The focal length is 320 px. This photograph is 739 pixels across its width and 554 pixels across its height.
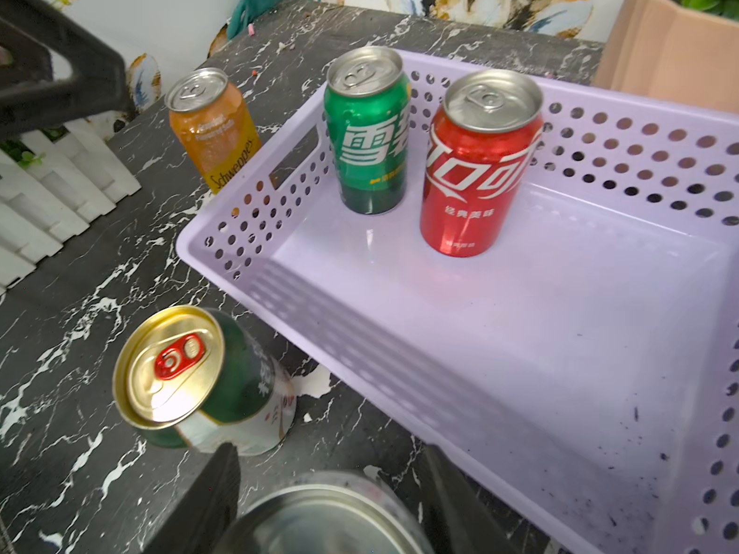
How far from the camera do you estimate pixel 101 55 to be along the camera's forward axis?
8.9cm

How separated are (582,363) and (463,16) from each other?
0.482m

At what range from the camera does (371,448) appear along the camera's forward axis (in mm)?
216

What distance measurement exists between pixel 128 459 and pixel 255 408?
156mm

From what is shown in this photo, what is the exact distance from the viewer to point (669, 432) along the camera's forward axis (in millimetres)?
214

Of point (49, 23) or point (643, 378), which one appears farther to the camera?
point (643, 378)

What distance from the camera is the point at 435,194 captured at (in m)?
0.233

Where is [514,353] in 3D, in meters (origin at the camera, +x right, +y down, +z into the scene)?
(0.102, 0.052, 0.241)

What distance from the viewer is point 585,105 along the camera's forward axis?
24.8 centimetres

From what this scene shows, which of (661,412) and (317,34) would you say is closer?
(661,412)

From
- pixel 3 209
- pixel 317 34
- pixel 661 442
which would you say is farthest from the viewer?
pixel 317 34

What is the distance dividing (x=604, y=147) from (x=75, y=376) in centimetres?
47.0

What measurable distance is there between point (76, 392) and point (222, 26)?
2.083 feet

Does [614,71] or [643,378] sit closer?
[643,378]

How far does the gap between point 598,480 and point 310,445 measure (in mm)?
177

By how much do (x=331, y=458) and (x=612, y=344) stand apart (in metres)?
0.208

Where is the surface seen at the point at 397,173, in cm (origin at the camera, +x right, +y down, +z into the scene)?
(2.2, -8.1, 27.4)

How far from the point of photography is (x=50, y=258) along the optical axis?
319 millimetres

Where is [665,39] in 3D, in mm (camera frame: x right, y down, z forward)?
(179, -136, 221)

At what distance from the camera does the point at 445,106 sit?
0.655 ft

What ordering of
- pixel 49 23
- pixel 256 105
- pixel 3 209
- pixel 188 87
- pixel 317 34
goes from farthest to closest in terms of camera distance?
1. pixel 317 34
2. pixel 256 105
3. pixel 3 209
4. pixel 188 87
5. pixel 49 23

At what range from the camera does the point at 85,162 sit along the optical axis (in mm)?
310

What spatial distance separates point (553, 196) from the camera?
30.2 centimetres
